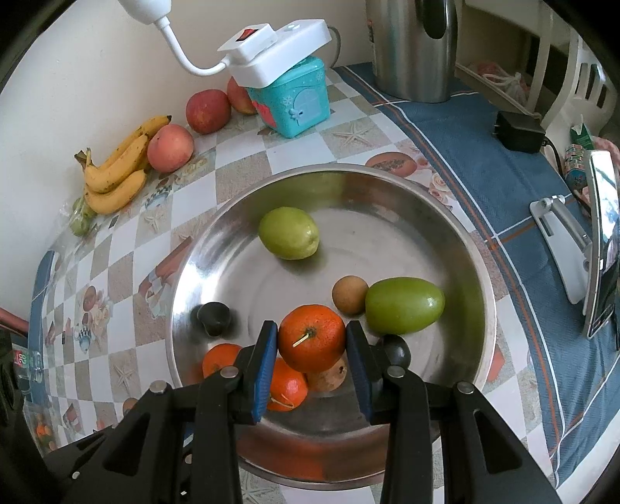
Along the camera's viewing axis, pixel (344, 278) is 6.1 in out.
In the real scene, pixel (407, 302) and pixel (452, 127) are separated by 9.4 in, point to point.
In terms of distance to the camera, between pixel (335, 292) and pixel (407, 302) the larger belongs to pixel (335, 292).
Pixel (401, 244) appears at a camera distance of 6.8 in.
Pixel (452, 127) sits 8.4 in from the camera.
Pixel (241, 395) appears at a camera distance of 2.7 in.
